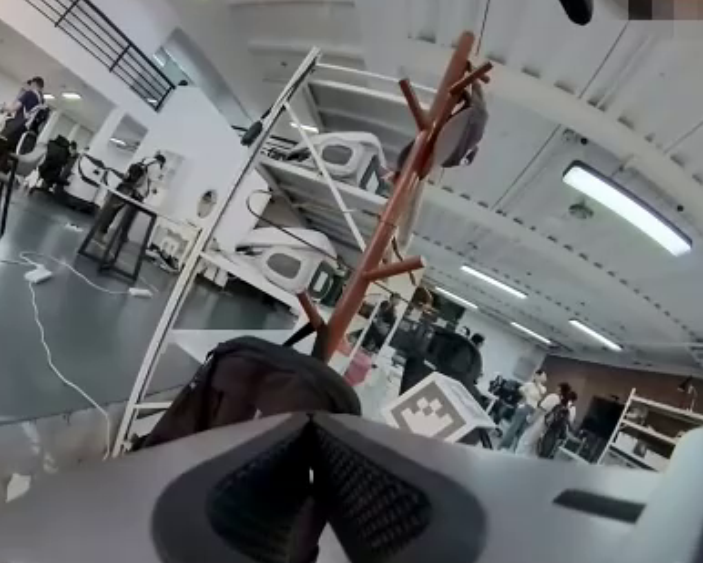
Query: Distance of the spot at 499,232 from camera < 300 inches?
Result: Yes.
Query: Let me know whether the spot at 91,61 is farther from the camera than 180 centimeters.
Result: Yes.
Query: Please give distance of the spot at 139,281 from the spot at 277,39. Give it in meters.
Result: About 5.714 meters.
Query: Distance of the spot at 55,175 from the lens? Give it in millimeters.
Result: About 2982 millimeters.
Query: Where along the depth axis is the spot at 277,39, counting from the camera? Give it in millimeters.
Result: About 4582 millimeters.
